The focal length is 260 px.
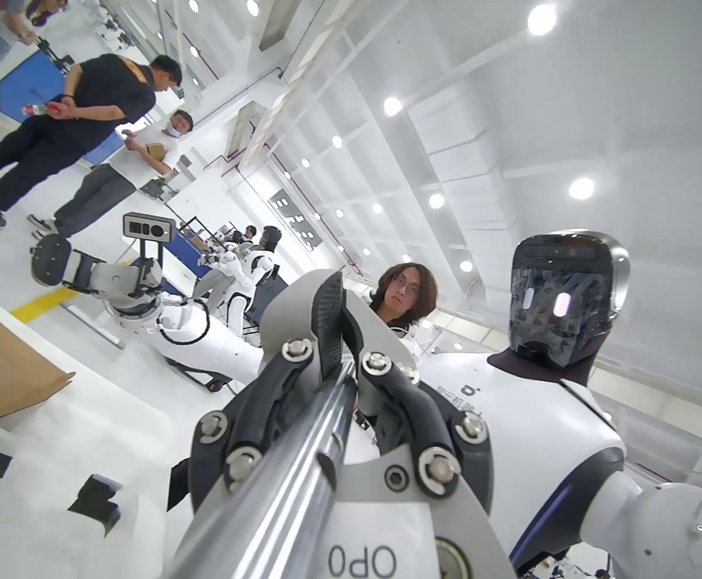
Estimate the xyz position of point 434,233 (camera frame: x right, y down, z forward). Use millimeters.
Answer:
(1701, -1108, 4750)

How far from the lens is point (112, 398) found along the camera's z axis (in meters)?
0.550

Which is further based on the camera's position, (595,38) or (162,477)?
(595,38)

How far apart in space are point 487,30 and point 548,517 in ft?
12.139

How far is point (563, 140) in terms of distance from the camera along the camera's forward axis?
2557 millimetres

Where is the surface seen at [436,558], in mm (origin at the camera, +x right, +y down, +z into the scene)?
(18, 51, 46)

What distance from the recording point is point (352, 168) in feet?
16.256

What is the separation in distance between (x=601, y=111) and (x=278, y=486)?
3.654 metres

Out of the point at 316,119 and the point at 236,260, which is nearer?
the point at 236,260

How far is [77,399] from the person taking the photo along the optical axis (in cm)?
47.0

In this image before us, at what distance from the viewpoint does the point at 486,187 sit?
350.5 centimetres

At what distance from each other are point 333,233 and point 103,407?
261.23 inches

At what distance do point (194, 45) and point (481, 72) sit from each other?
5.163 meters

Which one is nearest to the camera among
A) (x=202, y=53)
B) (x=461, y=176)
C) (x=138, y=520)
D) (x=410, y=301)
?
(x=138, y=520)

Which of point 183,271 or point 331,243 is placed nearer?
point 183,271

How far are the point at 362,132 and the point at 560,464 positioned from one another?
4.836m

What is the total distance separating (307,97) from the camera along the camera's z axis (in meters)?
4.481

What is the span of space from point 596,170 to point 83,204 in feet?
15.883

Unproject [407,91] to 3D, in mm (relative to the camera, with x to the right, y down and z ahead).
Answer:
(877, -2651, 3319)

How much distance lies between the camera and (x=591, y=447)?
28.0 centimetres

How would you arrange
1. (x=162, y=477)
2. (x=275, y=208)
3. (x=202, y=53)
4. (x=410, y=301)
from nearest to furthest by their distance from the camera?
1. (x=162, y=477)
2. (x=410, y=301)
3. (x=202, y=53)
4. (x=275, y=208)

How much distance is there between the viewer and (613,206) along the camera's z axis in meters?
2.631

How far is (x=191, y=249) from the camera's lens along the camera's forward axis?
289.1 centimetres
